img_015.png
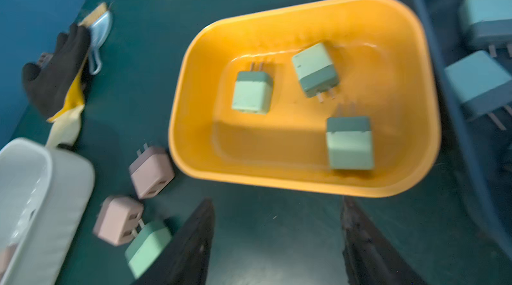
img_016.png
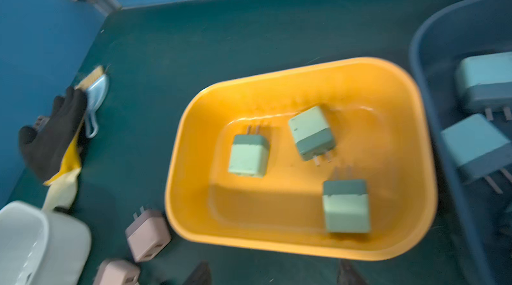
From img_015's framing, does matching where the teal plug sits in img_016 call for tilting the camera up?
Yes.
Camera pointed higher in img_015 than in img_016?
No.
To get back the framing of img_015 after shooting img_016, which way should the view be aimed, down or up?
Down.
